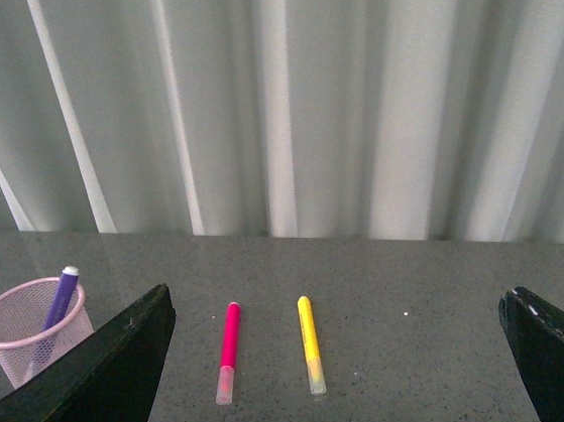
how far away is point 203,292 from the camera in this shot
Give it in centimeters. 55.0 cm
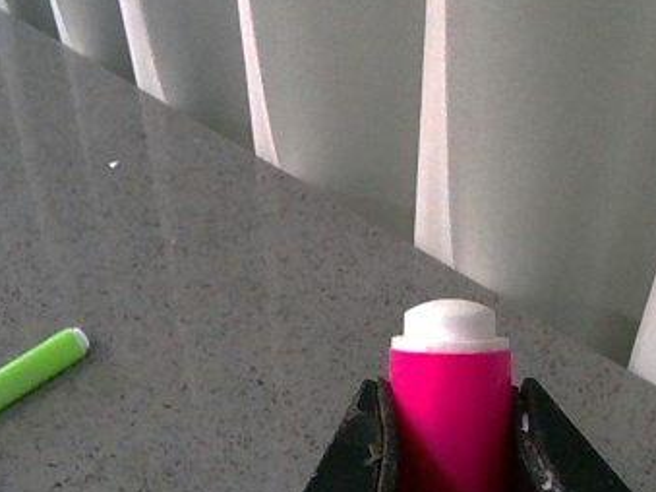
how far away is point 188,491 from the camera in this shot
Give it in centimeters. 31.9 cm
